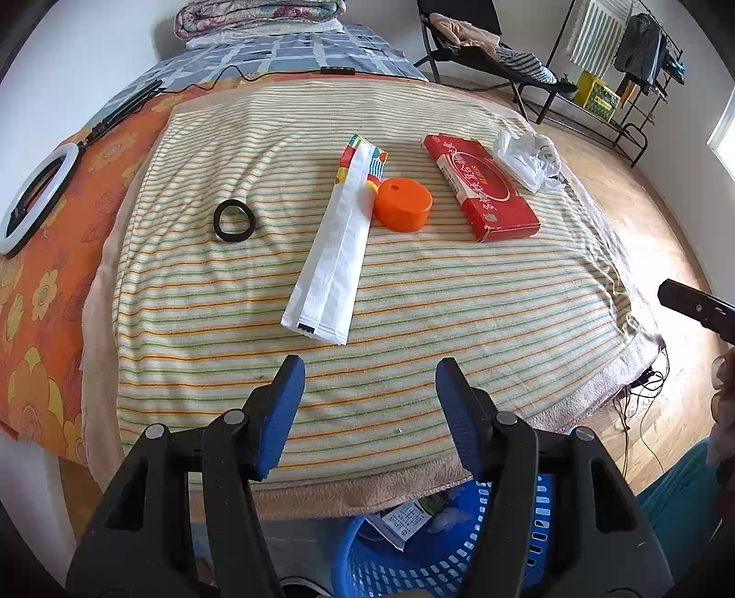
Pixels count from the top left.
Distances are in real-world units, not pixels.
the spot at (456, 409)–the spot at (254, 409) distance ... 66mm.
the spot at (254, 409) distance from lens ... 79mm.
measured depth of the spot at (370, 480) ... 134mm.
